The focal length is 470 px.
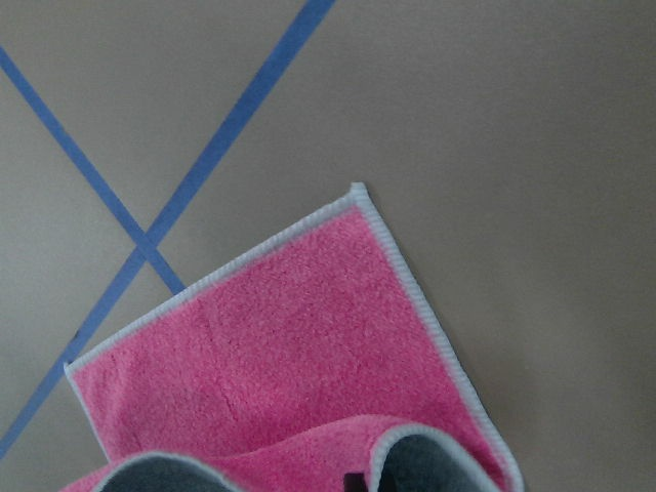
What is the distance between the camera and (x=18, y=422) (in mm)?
354

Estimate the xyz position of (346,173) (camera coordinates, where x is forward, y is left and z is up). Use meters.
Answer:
(0.198, -0.008, 0.030)

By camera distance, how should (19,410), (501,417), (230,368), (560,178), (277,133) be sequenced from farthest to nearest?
(19,410)
(230,368)
(277,133)
(501,417)
(560,178)

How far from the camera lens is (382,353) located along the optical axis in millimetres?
205

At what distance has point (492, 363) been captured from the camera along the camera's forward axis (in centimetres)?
18.6

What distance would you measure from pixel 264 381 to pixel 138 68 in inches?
6.71

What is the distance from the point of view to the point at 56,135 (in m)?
0.28

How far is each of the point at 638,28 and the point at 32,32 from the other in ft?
0.98

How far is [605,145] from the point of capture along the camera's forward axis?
156mm

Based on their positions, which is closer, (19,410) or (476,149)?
(476,149)

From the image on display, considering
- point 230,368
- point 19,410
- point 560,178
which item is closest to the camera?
point 560,178

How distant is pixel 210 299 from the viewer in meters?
0.24

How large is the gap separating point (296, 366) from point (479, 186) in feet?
0.39

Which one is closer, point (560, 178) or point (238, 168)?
point (560, 178)

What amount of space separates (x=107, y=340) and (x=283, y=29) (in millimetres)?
210

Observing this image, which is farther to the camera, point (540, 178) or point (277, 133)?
point (277, 133)

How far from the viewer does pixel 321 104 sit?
19.8 centimetres

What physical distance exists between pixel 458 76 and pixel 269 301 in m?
0.13

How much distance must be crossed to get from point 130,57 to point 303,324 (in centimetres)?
16.0

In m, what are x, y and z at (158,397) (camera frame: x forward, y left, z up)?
(0.276, 0.099, -0.089)

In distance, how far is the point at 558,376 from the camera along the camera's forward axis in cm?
17.6

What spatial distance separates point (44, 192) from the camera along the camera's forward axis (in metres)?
0.29

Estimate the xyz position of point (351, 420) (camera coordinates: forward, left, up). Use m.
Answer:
(0.204, -0.010, -0.076)
